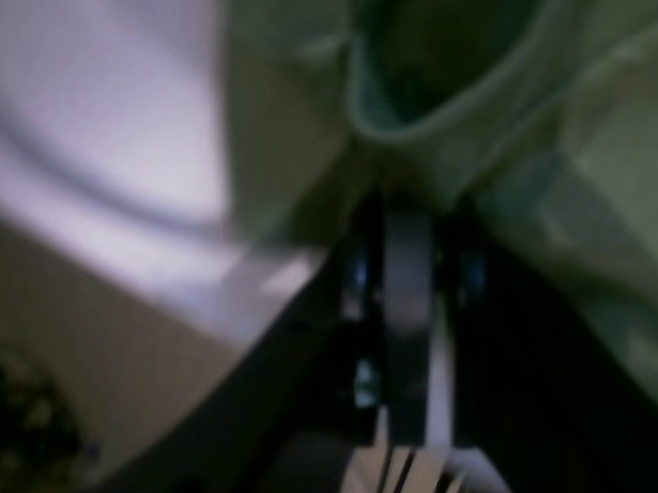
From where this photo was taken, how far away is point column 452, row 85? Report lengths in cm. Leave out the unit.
10.9
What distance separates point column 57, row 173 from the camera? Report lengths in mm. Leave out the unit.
190
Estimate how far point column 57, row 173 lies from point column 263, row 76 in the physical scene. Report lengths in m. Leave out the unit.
0.085
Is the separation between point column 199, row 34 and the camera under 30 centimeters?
yes
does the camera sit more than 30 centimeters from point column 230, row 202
no
